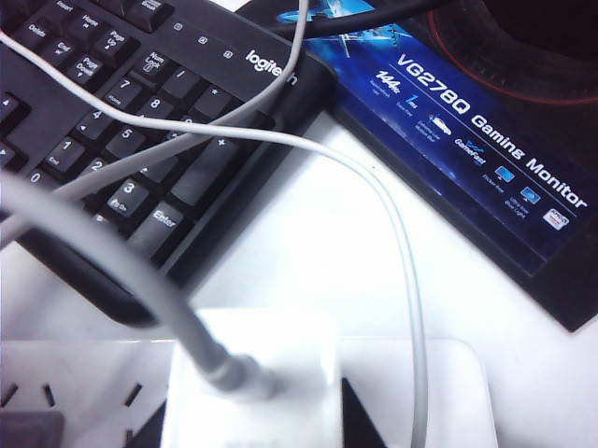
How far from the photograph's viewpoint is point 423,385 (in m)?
0.14

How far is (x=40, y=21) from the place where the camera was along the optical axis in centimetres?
21.6

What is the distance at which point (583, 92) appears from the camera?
0.21 m

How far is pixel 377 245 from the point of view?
19.4cm

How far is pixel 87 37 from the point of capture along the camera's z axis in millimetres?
211

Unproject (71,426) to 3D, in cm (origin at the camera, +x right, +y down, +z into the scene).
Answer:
(-7.5, 6.6, 13.8)

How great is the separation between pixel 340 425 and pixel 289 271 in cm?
11.5

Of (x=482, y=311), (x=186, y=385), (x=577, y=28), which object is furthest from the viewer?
(x=577, y=28)

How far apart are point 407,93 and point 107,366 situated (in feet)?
0.59

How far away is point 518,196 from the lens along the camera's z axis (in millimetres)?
192

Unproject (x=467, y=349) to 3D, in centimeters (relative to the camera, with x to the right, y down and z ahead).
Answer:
(5.7, 4.5, 15.0)

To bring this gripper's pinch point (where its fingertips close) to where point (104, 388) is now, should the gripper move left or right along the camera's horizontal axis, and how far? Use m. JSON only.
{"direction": "left", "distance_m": 0.058}

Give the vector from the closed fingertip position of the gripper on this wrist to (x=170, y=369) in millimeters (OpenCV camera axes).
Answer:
(-37, 13, 50)

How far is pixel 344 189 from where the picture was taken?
20.6cm

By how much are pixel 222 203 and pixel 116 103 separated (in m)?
0.07

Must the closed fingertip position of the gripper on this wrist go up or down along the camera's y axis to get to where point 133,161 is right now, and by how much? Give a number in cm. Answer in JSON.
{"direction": "up", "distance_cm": 5.7}

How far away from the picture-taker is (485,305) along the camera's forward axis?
0.18 meters

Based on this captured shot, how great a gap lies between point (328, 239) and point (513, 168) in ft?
0.30

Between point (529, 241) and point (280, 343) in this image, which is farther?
point (529, 241)

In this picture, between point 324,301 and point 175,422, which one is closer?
point 175,422

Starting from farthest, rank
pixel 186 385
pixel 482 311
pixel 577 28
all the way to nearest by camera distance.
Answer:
pixel 577 28
pixel 482 311
pixel 186 385

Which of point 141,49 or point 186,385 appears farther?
point 141,49

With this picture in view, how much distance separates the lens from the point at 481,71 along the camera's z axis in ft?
0.72

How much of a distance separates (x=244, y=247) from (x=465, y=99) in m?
0.13

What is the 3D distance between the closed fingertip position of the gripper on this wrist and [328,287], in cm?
9.3

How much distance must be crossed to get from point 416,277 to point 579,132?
0.11 metres

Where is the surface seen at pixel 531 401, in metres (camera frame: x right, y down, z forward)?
(0.088, 0.070, 0.166)
